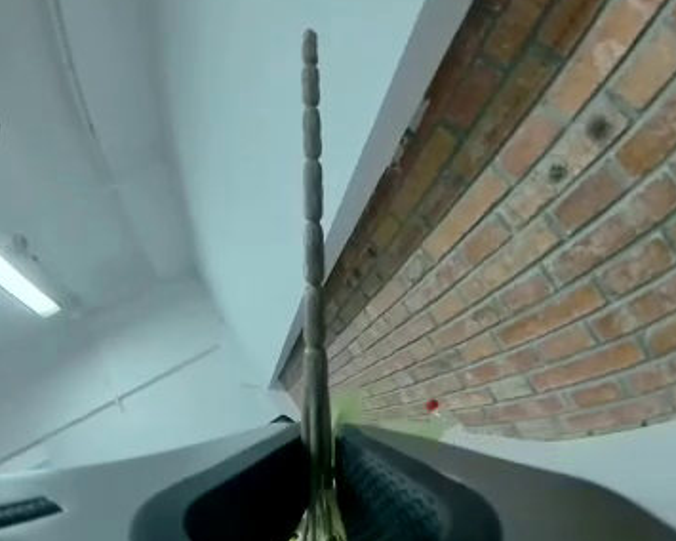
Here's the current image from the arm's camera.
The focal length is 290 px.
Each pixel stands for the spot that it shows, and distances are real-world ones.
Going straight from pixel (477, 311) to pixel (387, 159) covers 13.9 inches.
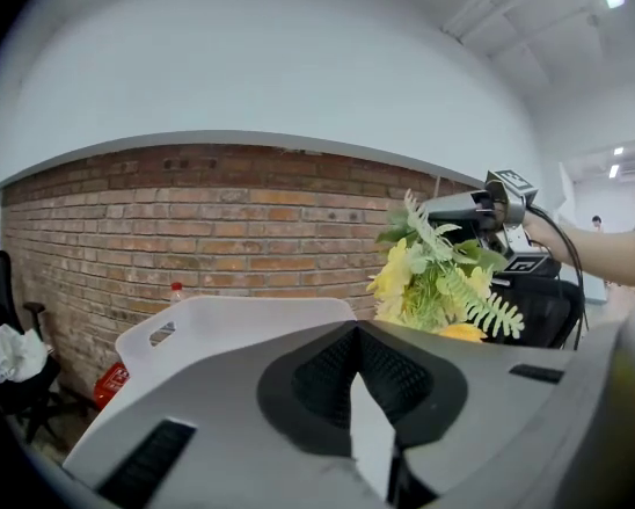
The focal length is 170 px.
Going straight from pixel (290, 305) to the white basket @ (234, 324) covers 5.4 inches.
